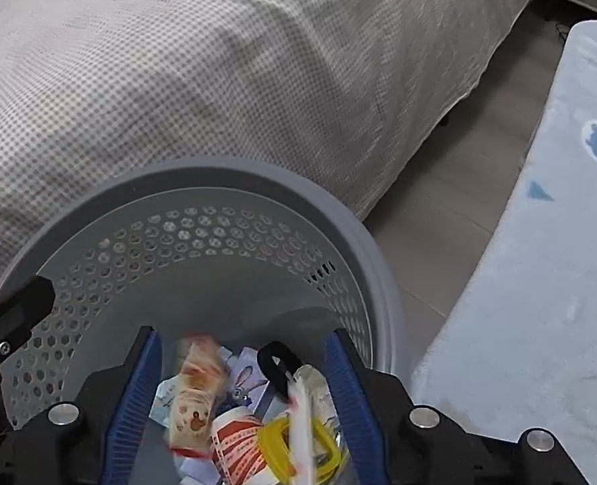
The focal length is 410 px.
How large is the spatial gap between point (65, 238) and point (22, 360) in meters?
0.096

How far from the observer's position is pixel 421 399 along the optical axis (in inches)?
6.77

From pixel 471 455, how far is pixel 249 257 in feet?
0.849

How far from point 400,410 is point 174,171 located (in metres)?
0.220

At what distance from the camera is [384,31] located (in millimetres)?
472

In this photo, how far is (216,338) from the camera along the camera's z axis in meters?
0.410

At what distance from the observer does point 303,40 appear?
1.258 feet

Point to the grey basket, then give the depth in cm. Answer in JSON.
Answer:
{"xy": [222, 193], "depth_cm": 26.8}

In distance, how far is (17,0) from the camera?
0.640 metres

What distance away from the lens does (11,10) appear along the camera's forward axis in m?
0.577

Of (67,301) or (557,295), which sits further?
(67,301)

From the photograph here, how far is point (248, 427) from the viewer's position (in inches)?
12.67

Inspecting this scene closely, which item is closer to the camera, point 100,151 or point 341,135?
point 100,151

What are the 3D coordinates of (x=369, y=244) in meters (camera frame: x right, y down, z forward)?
(0.035, 0.001, 0.201)

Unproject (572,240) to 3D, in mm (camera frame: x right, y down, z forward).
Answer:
(161, 0, 202)

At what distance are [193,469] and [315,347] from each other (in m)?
0.172

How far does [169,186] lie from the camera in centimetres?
26.9

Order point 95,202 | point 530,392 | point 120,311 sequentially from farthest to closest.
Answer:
point 120,311
point 95,202
point 530,392
